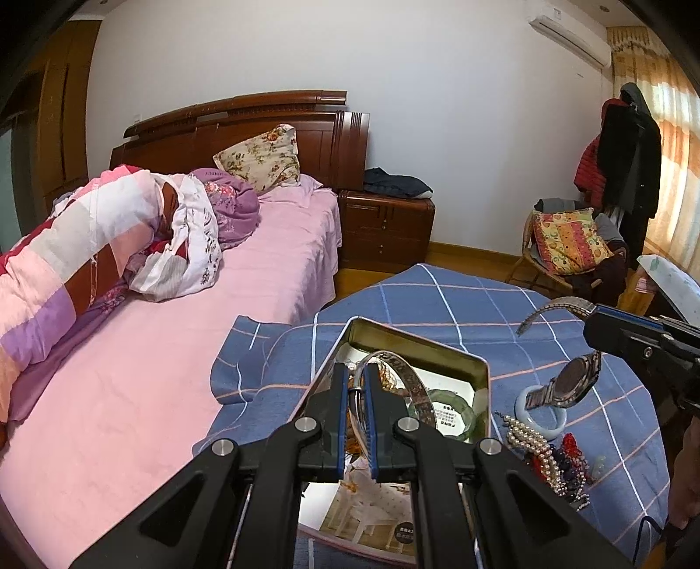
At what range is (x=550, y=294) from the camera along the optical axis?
1.253 meters

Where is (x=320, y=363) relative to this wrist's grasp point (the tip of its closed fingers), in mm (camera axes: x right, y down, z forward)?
(-32, 27, 137)

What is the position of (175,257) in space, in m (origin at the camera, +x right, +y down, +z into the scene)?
(-0.444, -0.112, 0.564)

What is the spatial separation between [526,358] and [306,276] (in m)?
0.612

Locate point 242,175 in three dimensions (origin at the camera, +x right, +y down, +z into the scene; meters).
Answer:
(-0.552, -0.638, 1.168)

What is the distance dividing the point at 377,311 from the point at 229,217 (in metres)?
0.682

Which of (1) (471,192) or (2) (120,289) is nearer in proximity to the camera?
(2) (120,289)

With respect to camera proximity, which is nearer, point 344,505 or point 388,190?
point 344,505

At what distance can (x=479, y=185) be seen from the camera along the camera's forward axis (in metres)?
1.644

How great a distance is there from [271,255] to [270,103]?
1151 mm

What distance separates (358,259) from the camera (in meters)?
1.561

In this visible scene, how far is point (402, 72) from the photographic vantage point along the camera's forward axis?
4.004 feet

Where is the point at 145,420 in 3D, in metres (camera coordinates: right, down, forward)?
(-0.334, 0.192, 0.309)

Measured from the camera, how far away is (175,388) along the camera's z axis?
37.2 cm

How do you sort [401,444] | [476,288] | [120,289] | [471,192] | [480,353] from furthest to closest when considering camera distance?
[471,192], [120,289], [476,288], [480,353], [401,444]

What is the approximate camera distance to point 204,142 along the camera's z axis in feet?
4.206

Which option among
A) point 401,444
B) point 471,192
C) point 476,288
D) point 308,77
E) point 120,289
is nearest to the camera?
point 401,444

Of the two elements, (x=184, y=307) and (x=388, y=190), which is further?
(x=388, y=190)

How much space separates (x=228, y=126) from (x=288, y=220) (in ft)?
3.067

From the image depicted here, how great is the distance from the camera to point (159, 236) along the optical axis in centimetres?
62.3

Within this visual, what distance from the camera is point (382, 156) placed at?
1.570 metres

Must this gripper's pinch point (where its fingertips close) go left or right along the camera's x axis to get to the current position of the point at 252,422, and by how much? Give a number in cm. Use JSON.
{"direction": "left", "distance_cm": 8.8}

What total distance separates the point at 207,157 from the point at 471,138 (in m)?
1.722

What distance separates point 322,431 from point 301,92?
174.4cm

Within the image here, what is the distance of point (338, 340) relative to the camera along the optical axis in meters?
0.237

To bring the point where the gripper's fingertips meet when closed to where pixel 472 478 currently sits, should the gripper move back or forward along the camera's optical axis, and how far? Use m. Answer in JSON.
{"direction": "back", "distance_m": 0.070}

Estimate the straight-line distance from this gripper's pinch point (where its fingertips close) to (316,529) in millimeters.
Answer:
126
